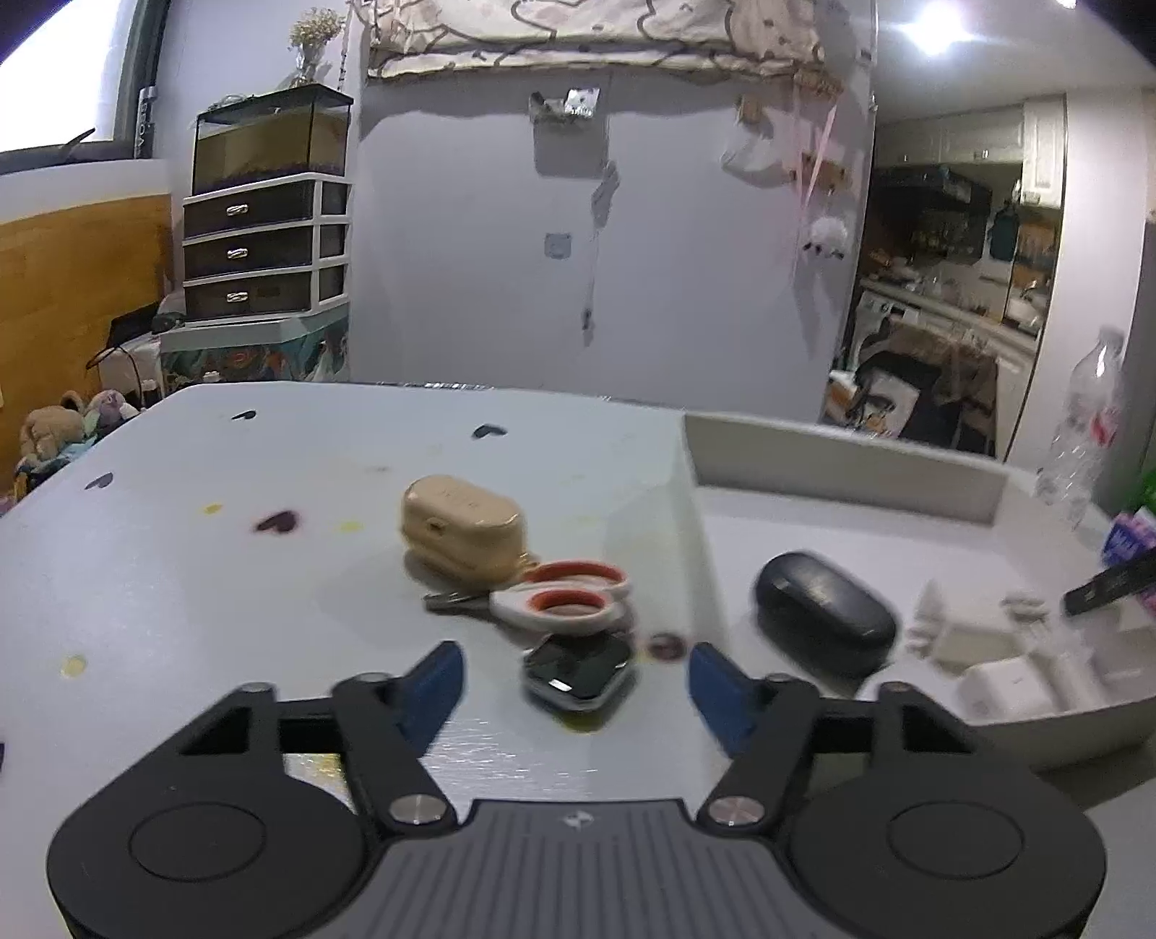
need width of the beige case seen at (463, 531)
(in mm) 46 millimetres
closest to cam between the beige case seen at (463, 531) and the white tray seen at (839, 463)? the beige case
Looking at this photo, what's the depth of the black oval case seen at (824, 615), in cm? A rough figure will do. 22 centimetres
